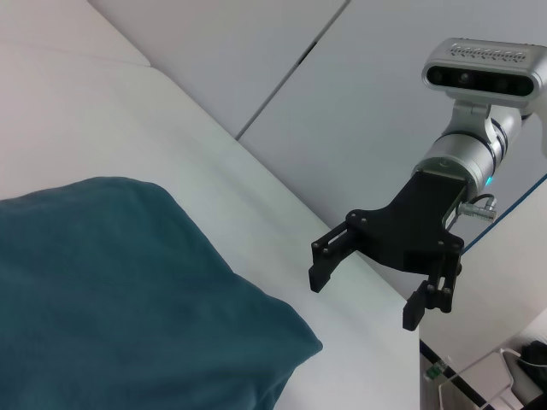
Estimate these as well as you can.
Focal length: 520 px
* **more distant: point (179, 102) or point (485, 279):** point (485, 279)
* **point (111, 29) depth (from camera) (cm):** 87
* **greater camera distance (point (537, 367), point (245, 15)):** point (537, 367)
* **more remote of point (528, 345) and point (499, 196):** point (528, 345)
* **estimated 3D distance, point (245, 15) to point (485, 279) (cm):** 190
